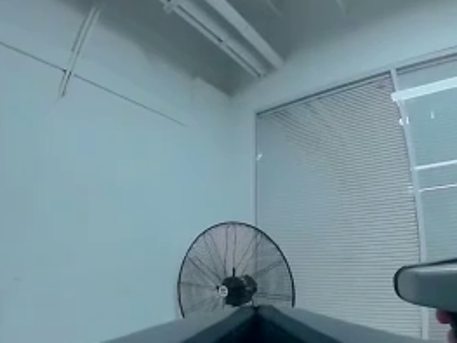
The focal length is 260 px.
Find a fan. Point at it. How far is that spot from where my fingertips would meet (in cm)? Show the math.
Where the fingertips would meet: at (275, 303), depth ≈ 11.0 cm
Fan: at (233, 265), depth ≈ 155.1 cm
Forward = object depth - fingertip depth = 155.1 - 11.0 = 144.1 cm
Right of the fingertips ≈ -15.3 cm
Down from the fingertips ≈ 45.1 cm
Distance = sqrt(forward^2 + right^2 + down^2) = sqrt(144.1^2 + (-15.3)^2 + 45.1^2) = 151.8 cm
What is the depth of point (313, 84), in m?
1.989
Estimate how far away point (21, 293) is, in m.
0.927
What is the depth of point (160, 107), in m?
1.809
